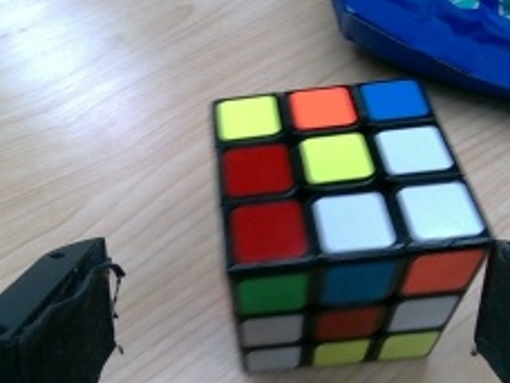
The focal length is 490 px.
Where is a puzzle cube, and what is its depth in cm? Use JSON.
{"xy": [343, 222], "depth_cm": 10.4}
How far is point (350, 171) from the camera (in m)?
0.11
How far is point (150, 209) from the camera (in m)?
0.18
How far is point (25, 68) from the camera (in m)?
0.24
